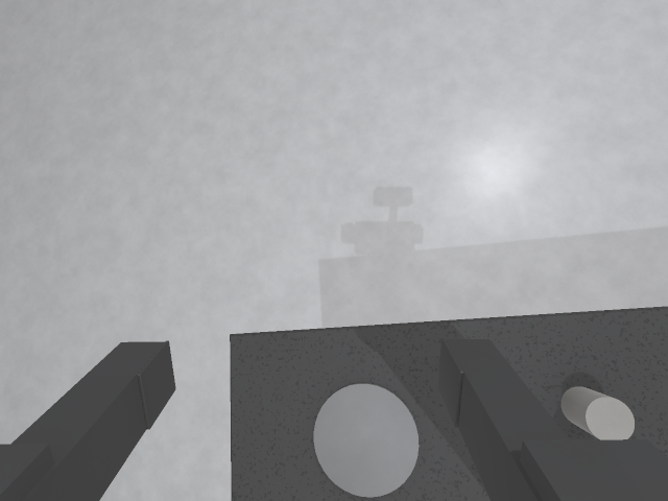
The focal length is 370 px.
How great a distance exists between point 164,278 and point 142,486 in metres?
0.539

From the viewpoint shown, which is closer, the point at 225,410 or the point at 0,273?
the point at 225,410

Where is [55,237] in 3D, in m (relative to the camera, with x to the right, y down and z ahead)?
(-0.856, -0.040, 1.149)

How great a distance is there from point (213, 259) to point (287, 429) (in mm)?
791

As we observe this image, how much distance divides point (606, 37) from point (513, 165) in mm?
415

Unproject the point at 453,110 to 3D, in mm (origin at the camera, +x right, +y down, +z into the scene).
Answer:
(318, -373, 993)

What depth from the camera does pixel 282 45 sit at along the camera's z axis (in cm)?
112.8

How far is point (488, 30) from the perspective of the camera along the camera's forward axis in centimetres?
101.6

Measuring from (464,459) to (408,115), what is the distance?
0.902m

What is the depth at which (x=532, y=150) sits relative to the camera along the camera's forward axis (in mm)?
937

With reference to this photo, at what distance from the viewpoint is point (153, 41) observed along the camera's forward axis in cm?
122.0

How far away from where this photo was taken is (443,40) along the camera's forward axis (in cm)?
103.6

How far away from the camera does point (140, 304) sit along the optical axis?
105.6 centimetres

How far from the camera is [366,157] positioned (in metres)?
1.013

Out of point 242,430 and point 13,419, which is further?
point 13,419

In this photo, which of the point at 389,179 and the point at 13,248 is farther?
the point at 13,248

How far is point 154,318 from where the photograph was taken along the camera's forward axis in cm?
104.0
